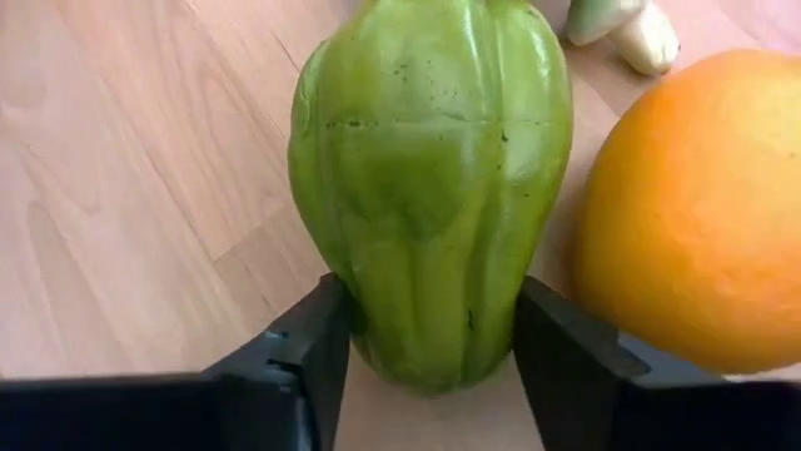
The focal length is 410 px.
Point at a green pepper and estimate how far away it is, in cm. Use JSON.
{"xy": [426, 188], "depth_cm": 7.9}
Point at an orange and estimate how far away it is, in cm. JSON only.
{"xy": [701, 199], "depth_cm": 7.6}
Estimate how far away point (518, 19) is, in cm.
8.2
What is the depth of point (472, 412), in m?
0.126
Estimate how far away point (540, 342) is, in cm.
8.4
